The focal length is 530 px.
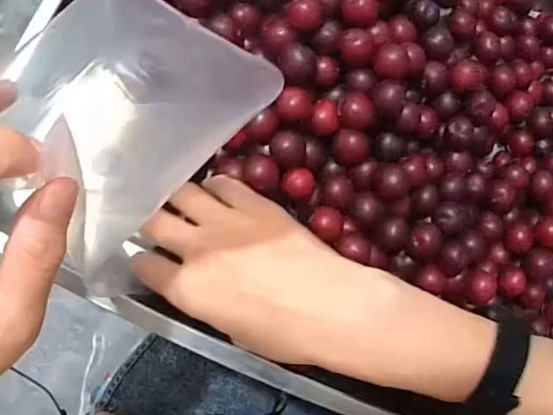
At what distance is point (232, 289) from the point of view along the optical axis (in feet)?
0.84

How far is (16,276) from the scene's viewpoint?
6.20 inches

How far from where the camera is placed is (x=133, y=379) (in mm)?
518

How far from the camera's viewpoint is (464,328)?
0.761ft

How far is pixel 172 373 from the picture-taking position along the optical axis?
0.50 m

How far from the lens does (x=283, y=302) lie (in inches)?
9.70

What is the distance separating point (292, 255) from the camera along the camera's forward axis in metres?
0.26

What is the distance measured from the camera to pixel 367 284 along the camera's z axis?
0.24 metres

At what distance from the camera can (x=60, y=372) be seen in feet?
3.73
